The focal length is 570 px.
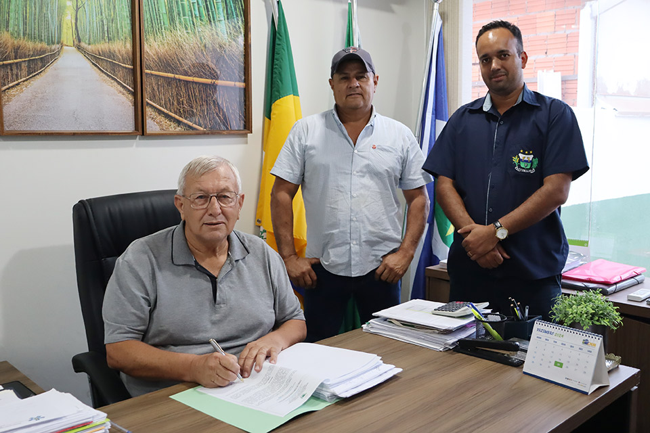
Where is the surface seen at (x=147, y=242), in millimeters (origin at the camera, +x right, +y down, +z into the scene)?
(-511, 75, 1643)

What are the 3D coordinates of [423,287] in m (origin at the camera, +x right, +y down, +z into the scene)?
(0.58, 0.42, 3.38)

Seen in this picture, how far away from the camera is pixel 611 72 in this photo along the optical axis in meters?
2.90

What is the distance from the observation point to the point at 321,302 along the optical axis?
2422 mm

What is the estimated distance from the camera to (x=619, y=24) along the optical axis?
285cm

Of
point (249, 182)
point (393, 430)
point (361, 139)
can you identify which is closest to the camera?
point (393, 430)

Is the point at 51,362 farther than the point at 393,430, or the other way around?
the point at 51,362

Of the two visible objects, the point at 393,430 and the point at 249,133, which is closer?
the point at 393,430

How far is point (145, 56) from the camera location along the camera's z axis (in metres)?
2.40

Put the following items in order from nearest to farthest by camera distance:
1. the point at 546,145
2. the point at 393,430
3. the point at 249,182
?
the point at 393,430 → the point at 546,145 → the point at 249,182

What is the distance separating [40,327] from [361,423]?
156 cm

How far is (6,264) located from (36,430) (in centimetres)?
126

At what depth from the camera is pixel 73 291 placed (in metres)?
2.30

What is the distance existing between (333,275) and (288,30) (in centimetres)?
134

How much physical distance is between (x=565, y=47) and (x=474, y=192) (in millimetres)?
1427

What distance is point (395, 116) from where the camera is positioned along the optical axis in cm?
354

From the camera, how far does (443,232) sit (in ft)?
10.7

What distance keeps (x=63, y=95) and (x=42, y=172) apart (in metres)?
0.31

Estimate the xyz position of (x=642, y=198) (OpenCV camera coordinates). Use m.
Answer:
(1.61, -0.09, 2.89)

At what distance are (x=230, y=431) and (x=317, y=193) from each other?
4.61ft

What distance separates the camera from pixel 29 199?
213 centimetres

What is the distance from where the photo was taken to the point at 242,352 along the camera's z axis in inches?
58.0
